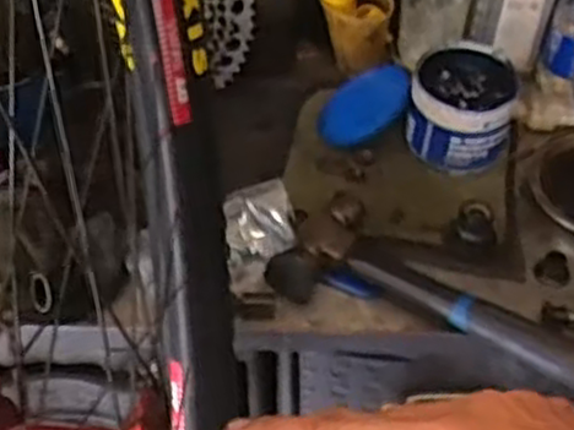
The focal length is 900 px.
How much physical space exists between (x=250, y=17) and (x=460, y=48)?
8.34 inches

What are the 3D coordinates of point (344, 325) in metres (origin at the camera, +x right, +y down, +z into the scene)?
(0.049, 0.094, 0.774)

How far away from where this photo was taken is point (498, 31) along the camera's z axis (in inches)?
37.06

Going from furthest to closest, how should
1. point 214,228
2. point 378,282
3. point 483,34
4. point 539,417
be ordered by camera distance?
1. point 483,34
2. point 378,282
3. point 214,228
4. point 539,417

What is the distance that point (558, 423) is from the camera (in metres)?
0.333

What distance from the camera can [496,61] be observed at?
0.892m

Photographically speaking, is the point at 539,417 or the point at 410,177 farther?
the point at 410,177

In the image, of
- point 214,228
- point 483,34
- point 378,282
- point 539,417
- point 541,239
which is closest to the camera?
point 539,417

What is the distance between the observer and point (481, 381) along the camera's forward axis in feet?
2.676

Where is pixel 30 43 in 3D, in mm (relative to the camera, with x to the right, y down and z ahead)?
(-263, -176, 935)

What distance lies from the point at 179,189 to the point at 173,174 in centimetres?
1.2

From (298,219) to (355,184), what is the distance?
0.284 ft

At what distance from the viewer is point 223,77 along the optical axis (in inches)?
36.24

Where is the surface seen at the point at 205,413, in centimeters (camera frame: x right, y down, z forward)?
(-6.0, 14.6, 67.0)

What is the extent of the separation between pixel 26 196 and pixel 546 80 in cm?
55.1

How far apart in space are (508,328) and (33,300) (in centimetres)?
38.8

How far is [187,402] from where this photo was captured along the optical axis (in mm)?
669

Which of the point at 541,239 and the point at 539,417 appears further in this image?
the point at 541,239

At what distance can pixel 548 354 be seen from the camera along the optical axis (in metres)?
0.694

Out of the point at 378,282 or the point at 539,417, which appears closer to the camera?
the point at 539,417

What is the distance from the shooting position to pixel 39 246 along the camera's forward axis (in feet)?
2.541

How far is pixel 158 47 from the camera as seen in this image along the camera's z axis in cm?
57.6

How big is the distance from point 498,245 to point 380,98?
0.202 m
